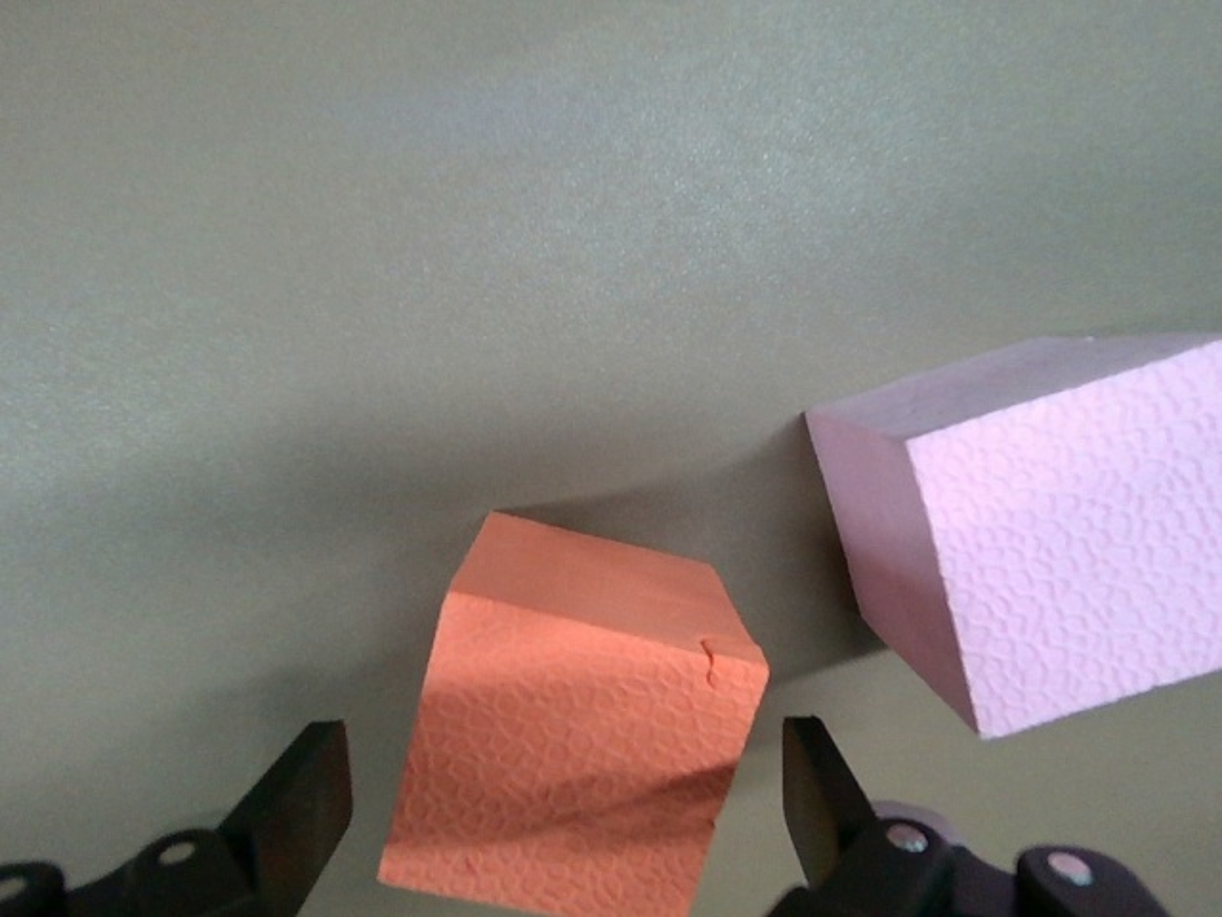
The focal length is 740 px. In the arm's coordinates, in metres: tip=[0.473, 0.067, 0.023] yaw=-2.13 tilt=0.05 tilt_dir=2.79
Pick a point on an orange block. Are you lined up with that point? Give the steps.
Orange block: at (596, 679)
Where the gripper would land: (566, 730)
Offset right in the picture ≈ 0.008 m
Offset up in the picture ≈ 0.027 m
Picture right, in the arm's axes = (cos(yaw), sin(yaw)) = (cos(-2.13), sin(-2.13)) = (-0.531, -0.848)
Picture up, in the arm's axes = (-sin(yaw), cos(yaw)) = (0.848, -0.531)
Move = offset right × picture right + offset up × picture up = 0.008 × (-0.531, -0.848) + 0.027 × (0.848, -0.531) = (0.019, -0.021) m
New position = tip + move = (0.473, 0.067) + (0.019, -0.021) = (0.492, 0.046) m
Length of the move = √(0.019² + (-0.021)²) = 0.028 m
Lined up (within 0.02 m)? 0.028 ≥ 0.02, so no
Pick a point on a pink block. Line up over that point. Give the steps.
Pink block: at (1024, 491)
Where the gripper would land: (566, 730)
Offset right in the picture ≈ 0.081 m
Offset up in the picture ≈ 0.059 m
Picture right, in the arm's axes = (cos(yaw), sin(yaw)) = (cos(-2.13), sin(-2.13)) = (-0.531, -0.848)
Picture up, in the arm's axes = (-sin(yaw), cos(yaw)) = (0.848, -0.531)
Move = offset right × picture right + offset up × picture up = 0.081 × (-0.531, -0.848) + 0.059 × (0.848, -0.531) = (0.007, -0.100) m
New position = tip + move = (0.473, 0.067) + (0.007, -0.100) = (0.480, -0.033) m
Length of the move = √(0.007² + (-0.100)²) = 0.100 m
Lined up to begin with (within 0.02 m)? 0.100 ≥ 0.02, so no
